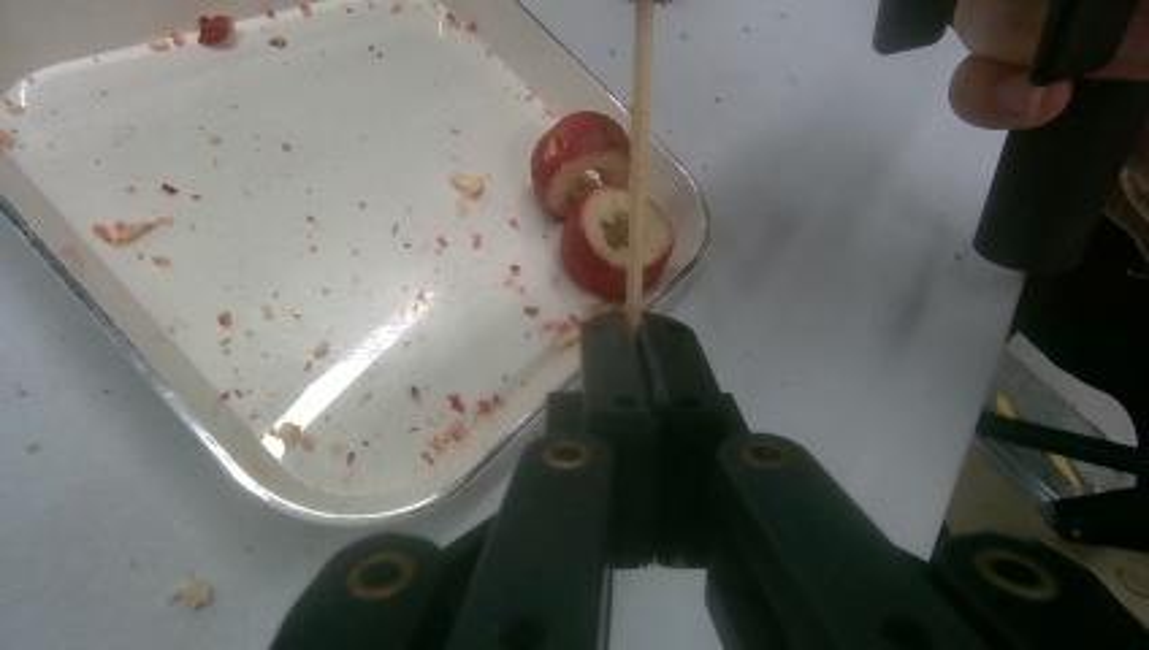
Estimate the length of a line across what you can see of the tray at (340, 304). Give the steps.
Real span ≈ 13.2 cm
Edge pixels: (217, 50), (534, 416)
Span in the image = √((534 - 217)² + (416 - 50)²) = 484 px
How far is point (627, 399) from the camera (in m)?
0.08
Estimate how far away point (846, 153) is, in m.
0.27
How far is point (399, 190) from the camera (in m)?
0.16
